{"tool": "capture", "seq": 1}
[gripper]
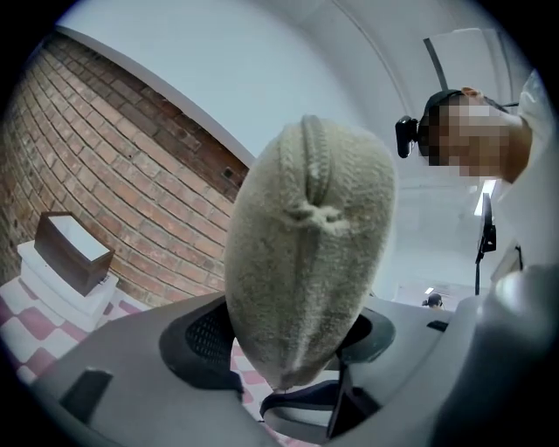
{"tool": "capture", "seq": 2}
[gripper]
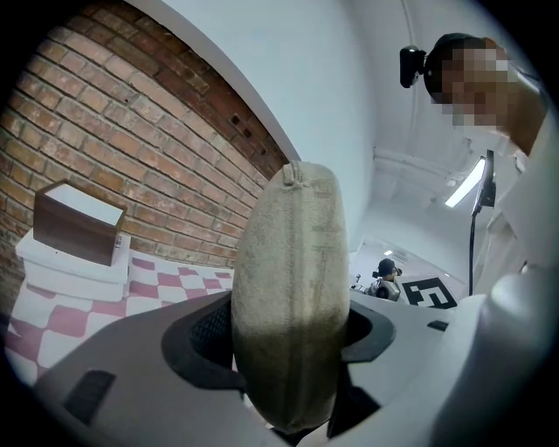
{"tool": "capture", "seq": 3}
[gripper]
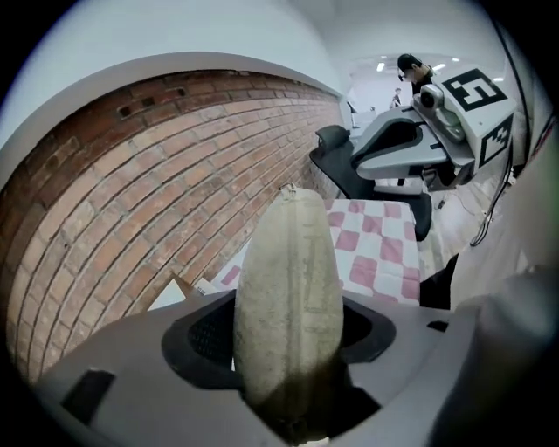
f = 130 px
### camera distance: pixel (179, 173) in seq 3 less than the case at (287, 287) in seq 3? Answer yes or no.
no

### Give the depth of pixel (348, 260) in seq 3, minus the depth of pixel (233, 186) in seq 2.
-21.1 centimeters

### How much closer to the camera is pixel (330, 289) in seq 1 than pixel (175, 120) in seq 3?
23.0 centimeters

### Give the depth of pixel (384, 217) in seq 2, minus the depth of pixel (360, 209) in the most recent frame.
205.2 centimeters

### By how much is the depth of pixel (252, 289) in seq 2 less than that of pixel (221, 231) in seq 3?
40.2 centimeters

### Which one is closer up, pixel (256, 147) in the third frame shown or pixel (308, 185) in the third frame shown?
pixel (256, 147) in the third frame shown

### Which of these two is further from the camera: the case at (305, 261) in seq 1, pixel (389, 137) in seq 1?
pixel (389, 137) in seq 1

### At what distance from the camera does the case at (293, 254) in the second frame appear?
7.6 centimeters

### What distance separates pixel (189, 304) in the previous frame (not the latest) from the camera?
6.5 centimeters

